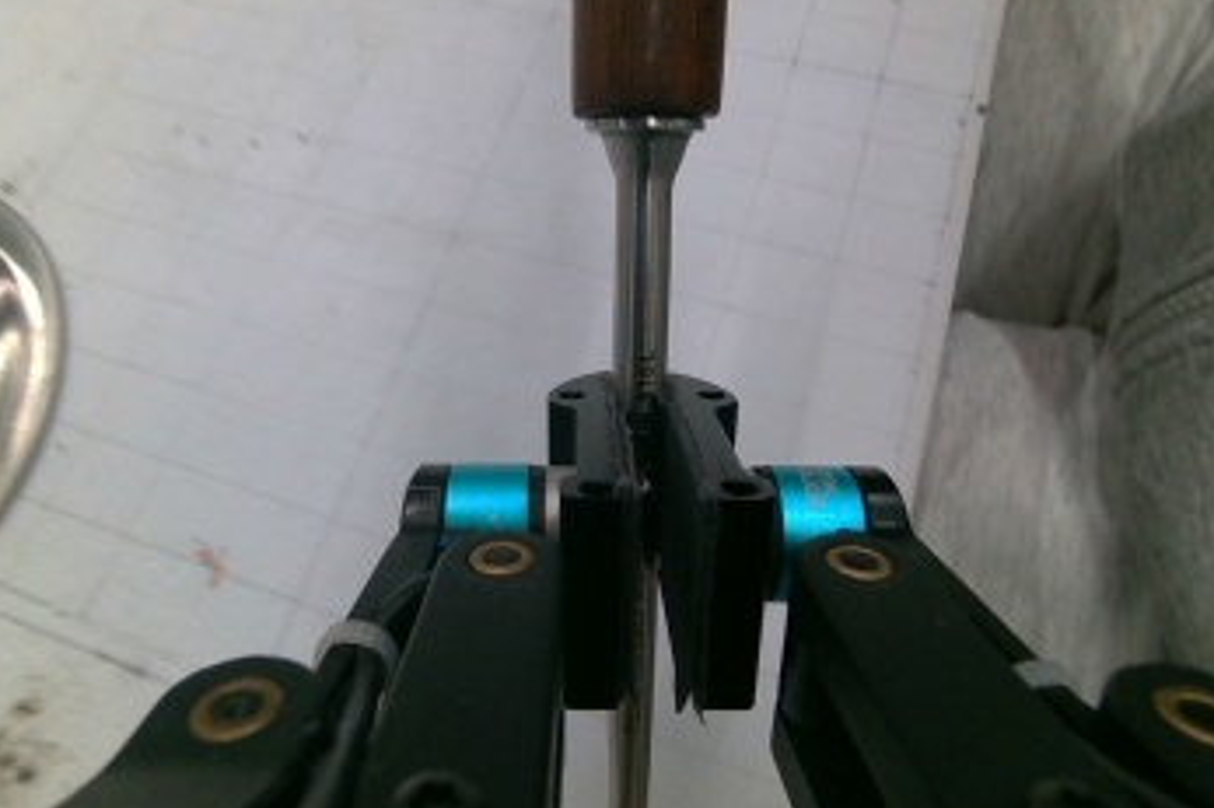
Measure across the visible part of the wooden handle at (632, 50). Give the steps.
Actual size ≈ 1.7 cm
Edges: (575, 50), (722, 50)
Size in the image = 722 - 575 = 147 px
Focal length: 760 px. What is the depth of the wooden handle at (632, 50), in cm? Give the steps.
Distance from the camera = focal length × actual size / size in the image = 760 × 1.7 / 147 = 8.8 cm
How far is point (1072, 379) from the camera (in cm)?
24.3
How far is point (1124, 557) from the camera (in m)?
0.209
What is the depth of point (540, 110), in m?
0.212
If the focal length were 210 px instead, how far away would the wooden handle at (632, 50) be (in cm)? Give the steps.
Distance from the camera = focal length × actual size / size in the image = 210 × 1.7 / 147 = 2.4 cm
